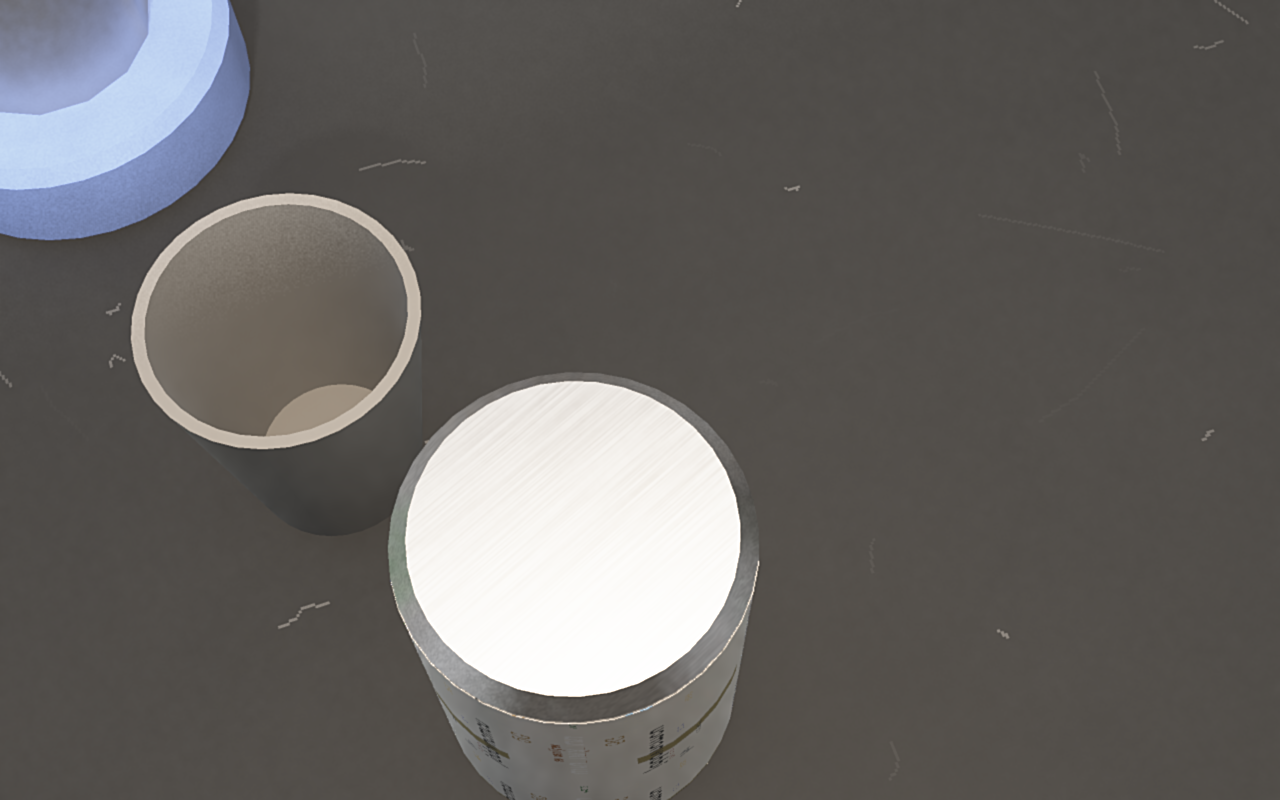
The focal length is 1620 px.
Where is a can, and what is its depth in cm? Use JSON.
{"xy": [578, 585], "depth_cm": 31.5}
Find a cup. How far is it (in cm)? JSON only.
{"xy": [290, 355], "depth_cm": 43.5}
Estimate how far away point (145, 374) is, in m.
0.366
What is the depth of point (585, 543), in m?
0.319
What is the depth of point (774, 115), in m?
0.494
